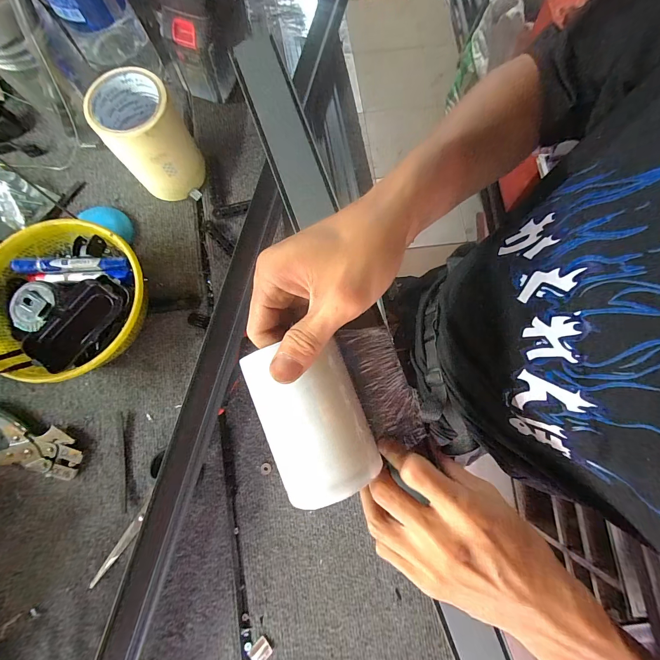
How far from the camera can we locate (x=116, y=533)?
379mm

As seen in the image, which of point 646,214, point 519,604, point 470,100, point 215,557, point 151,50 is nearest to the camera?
point 646,214

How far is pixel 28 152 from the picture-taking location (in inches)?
17.98

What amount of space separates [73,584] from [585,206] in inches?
24.59

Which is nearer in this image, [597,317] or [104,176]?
[597,317]

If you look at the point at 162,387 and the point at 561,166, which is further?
the point at 162,387

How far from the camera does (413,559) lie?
0.219 metres

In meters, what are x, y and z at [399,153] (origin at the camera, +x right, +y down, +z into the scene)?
(0.371, -0.943, 1.691)

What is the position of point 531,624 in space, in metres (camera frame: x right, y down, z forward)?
(0.127, 0.186, 0.200)

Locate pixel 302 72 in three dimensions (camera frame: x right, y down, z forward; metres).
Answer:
(-0.039, -0.364, 0.448)

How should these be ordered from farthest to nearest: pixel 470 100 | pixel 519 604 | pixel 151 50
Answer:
pixel 151 50
pixel 470 100
pixel 519 604

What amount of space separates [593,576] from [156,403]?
4.137 ft

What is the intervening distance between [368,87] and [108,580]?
2117mm

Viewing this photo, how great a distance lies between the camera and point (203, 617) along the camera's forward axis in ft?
1.200

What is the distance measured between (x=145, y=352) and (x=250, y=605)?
1.100ft

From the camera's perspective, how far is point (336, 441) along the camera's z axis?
202 mm

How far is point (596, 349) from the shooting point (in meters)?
0.203

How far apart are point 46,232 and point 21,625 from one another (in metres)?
0.453

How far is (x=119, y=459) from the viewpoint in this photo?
39.6 cm

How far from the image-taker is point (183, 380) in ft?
1.357

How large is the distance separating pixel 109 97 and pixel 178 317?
0.264 metres

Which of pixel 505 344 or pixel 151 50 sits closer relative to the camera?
pixel 505 344

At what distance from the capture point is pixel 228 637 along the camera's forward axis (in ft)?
1.196
